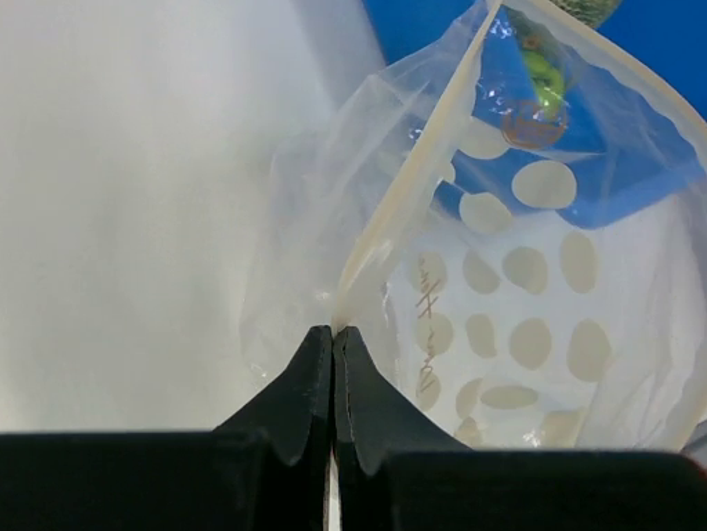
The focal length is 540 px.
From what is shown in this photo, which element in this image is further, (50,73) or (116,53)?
(116,53)

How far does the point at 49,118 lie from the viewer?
11.44 inches

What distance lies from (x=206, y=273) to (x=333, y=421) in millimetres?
249

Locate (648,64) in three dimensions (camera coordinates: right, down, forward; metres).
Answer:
(0.273, -0.186, 0.510)

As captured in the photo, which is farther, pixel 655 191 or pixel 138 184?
pixel 138 184

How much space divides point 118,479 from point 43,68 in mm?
331

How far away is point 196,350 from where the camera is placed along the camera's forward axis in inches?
12.20

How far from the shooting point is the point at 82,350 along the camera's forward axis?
0.915 feet

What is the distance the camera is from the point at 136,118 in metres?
0.316

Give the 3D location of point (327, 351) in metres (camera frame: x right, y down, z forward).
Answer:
(-0.006, 0.019, 0.122)

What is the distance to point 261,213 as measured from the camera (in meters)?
0.347

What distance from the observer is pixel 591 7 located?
40.0cm

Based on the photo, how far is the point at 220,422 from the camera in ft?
1.015

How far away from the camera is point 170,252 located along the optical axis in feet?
1.025

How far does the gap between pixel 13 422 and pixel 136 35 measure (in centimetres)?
23.2

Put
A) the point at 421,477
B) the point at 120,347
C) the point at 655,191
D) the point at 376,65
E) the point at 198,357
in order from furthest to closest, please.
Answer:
1. the point at 376,65
2. the point at 198,357
3. the point at 120,347
4. the point at 655,191
5. the point at 421,477

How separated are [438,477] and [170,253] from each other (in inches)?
11.90

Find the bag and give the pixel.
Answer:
[532, 356]
